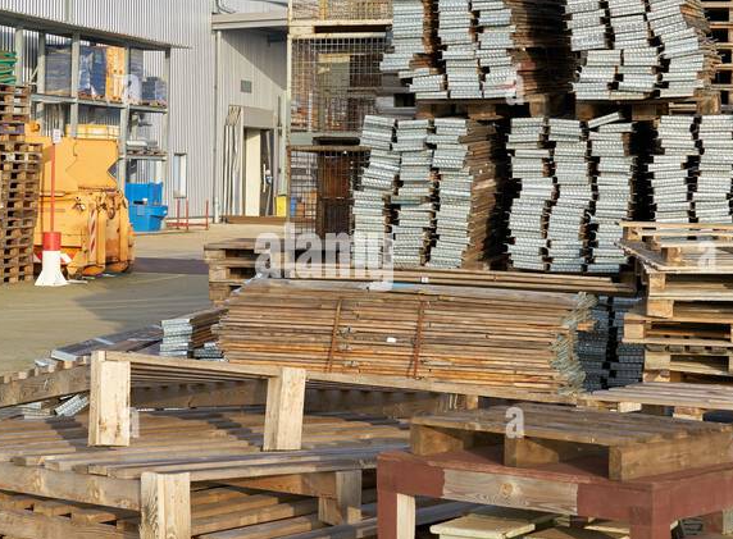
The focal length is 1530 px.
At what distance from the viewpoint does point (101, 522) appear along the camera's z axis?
6.17 meters

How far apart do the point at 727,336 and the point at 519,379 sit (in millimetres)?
1221

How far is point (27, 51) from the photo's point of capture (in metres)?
36.2

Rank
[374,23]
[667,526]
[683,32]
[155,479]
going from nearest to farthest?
[667,526] → [155,479] → [683,32] → [374,23]

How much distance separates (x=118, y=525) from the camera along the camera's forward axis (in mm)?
6155

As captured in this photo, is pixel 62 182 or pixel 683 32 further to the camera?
pixel 62 182

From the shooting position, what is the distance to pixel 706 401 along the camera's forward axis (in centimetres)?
638

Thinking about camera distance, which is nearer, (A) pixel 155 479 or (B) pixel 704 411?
(A) pixel 155 479

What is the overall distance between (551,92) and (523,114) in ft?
1.19

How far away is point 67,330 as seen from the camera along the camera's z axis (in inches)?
730

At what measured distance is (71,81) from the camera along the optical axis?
3542 cm

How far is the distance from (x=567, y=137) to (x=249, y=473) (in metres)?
6.28

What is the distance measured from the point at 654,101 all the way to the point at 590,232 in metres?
1.17

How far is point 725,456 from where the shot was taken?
5.30 meters

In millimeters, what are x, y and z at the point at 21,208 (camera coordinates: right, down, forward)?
(-5487, -978, 24166)

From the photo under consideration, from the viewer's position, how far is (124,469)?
20.5 ft

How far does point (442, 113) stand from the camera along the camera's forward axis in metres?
12.9

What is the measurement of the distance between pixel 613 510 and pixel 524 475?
13.4 inches

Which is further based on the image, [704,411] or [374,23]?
[374,23]

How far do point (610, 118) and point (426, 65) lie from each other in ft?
5.45

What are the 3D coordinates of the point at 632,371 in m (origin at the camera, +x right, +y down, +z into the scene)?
(1.83, 0.71, 10.55)

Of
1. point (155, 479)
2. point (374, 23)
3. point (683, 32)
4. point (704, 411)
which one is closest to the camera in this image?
point (155, 479)

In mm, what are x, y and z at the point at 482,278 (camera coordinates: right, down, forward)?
(856, 67, 11329)
